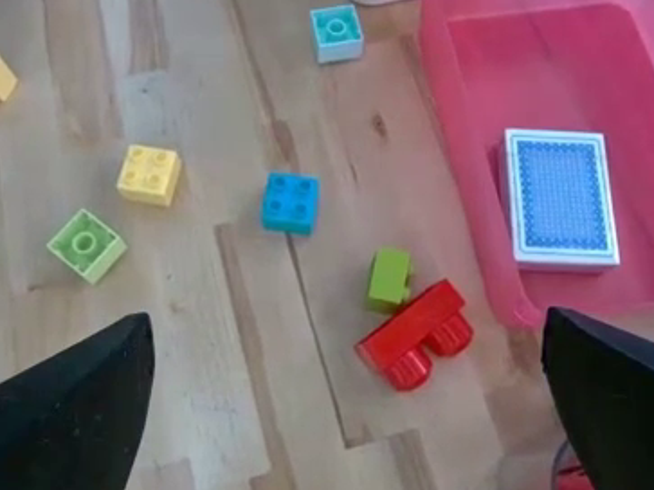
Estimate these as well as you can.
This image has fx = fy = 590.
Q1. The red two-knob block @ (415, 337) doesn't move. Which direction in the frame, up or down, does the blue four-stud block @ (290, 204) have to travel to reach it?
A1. Down.

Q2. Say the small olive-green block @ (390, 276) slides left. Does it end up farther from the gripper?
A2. No.

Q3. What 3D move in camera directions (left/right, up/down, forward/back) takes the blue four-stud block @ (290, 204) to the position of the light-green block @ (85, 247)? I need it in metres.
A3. 0.125m to the left, 0.027m down, 0.006m back.

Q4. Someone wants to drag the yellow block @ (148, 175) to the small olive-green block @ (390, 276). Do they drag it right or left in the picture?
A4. Right.

